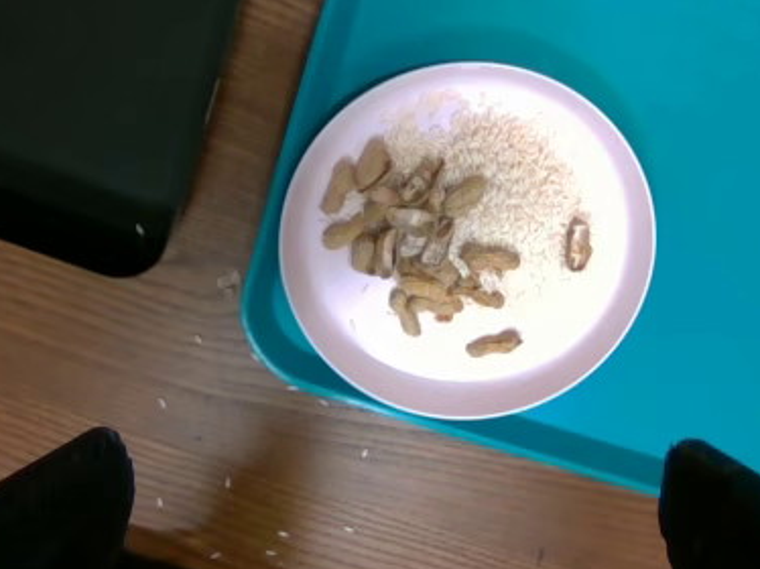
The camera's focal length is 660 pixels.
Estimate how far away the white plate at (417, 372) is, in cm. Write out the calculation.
True span ≈ 18.7 cm
Edges: (281, 240), (655, 240)
Span in the image = 655 - 281 = 374 px
Distance from the camera = focal length * true span / span in the image = 660 * 18.7 / 374 = 33.0 cm
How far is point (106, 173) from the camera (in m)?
0.339
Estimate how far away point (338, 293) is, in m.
0.351
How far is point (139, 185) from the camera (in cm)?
34.0
